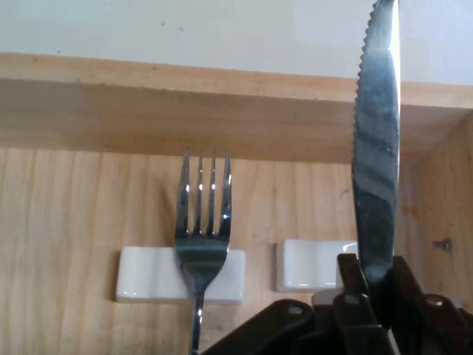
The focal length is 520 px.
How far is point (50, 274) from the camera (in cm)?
32.8
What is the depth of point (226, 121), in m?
0.318
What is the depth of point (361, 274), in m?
0.167
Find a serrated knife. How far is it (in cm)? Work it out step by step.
Pixel: (379, 158)
Edge pixels: (353, 145), (399, 146)
Size in pixels = sqrt((399 - 353)**2 + (146 - 145)**2) = 46 px
Actual size ~ 1.4 cm
Distance = focal length * actual size / size in pixels = 520 * 1.4 / 46 = 15.8 cm
